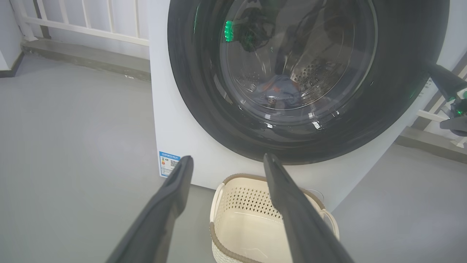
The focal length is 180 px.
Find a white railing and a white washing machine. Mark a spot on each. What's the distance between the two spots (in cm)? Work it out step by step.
White railing: pixel (88, 30), depth ≈ 125.6 cm
White washing machine: pixel (252, 96), depth ≈ 42.0 cm
Difference in the image plane ≈ 135.3 cm
Depth difference = 125.6 − 42.0 = 83.6 cm
Straight-line distance = √(difference in the image plane² + depth difference²) = √(135.3² + 83.6²) = 159.0 cm
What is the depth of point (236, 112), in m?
0.420
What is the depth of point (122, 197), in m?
0.544
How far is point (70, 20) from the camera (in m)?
1.242
